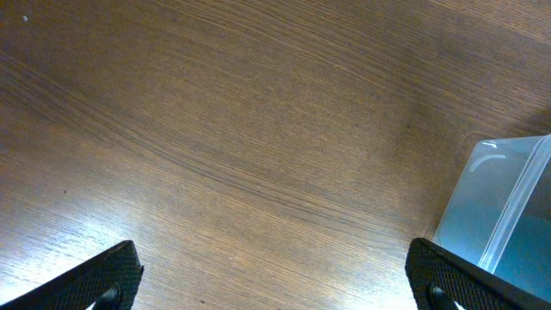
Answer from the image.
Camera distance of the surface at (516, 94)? 30.0 cm.
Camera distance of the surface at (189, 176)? 32.2 cm.
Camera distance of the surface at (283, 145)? 31.5 cm.
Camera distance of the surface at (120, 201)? 32.7 cm.
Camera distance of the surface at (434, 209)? 31.2 cm.
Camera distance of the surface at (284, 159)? 31.6 cm.
